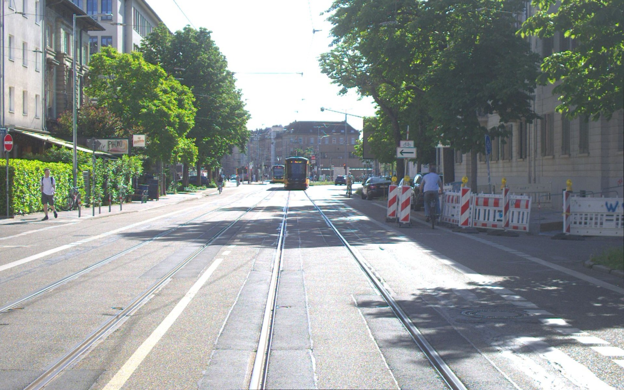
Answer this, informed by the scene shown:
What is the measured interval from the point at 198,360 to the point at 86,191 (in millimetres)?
39317

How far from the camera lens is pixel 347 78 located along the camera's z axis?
61253 mm

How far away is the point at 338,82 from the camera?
6161cm

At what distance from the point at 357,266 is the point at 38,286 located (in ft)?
17.8

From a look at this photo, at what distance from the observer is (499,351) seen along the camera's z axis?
31.9 feet

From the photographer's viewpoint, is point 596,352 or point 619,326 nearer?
point 596,352

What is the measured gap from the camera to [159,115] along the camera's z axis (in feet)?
246

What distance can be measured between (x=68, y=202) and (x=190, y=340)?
3713cm

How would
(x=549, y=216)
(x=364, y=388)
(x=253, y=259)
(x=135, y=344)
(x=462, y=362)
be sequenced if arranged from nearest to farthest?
(x=364, y=388) → (x=462, y=362) → (x=135, y=344) → (x=253, y=259) → (x=549, y=216)

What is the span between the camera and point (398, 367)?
29.9ft

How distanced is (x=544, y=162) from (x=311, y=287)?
31.8m

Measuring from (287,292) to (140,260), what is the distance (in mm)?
5656

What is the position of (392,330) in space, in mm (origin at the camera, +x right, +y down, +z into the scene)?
(819, 1379, 11091)

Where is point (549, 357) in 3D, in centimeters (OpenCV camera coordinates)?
(203, 139, 942)

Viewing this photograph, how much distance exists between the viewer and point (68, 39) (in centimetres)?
7500

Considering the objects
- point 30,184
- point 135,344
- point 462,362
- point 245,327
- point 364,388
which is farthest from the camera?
point 30,184

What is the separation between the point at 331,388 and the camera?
26.6 feet

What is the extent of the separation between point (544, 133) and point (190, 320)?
117ft

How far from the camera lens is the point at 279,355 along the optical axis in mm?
9600

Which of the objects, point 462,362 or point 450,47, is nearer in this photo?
point 462,362

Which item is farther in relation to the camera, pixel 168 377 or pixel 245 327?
pixel 245 327

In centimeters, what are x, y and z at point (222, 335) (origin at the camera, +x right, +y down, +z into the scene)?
(-84, 137, 1068)

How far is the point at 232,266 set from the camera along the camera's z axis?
59.8 ft
